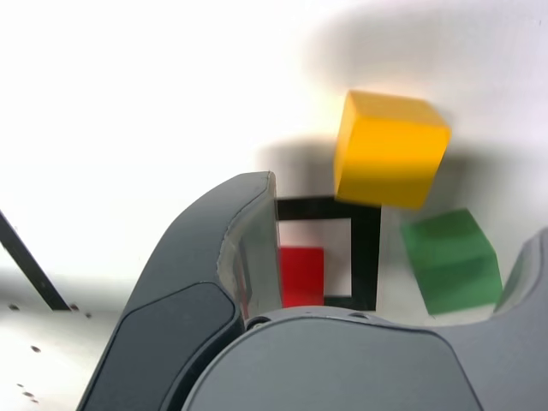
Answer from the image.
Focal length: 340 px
1. Judging by depth only, is pixel (485, 135) nearer to the viewer than pixel (390, 210)? Return JSON.
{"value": true}
2. Tell me the distance from the viewpoint to pixel (526, 129). Report lengths in cm. Return JSON.
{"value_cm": 16.8}
3. Say the depth of pixel (199, 141). Report lengths in cm. Return JSON.
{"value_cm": 19.3}
4. Guess how far pixel (481, 161) is from the lens. Report lengths in cm. Return JSON.
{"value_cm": 18.0}
